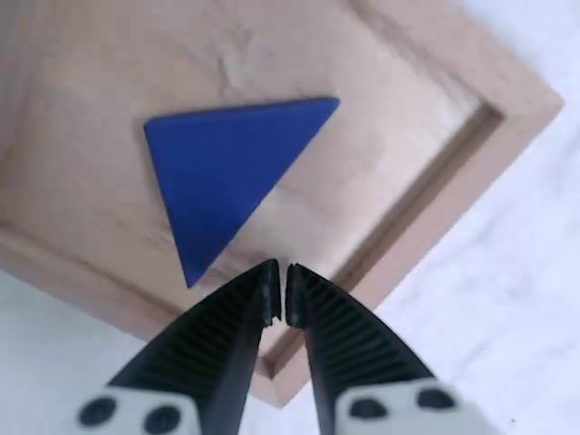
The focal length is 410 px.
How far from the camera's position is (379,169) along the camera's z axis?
122 mm

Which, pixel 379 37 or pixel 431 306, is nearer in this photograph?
pixel 379 37

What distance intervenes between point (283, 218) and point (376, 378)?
0.196ft

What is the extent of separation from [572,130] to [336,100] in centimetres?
7.0

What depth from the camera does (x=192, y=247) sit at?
0.427 ft

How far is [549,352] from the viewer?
0.506ft

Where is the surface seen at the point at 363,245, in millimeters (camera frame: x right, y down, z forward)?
(25, 11, 133)

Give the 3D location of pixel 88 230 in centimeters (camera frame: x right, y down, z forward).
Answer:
(-6.4, 0.6, 13.5)

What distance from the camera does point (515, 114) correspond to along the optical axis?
10.7 centimetres

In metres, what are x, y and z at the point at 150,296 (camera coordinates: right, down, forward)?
(-0.047, 0.030, 0.146)

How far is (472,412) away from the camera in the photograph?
2.85 inches

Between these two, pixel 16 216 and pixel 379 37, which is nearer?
pixel 379 37

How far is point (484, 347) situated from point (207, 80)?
0.14 m

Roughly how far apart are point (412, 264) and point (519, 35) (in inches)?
2.73

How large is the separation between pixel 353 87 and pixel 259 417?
0.14 m

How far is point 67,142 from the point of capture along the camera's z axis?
0.405 feet

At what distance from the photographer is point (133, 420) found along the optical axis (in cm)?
7.2

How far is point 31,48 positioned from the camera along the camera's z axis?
0.11m

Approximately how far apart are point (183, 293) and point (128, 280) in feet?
0.06

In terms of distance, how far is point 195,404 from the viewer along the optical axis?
0.259 ft
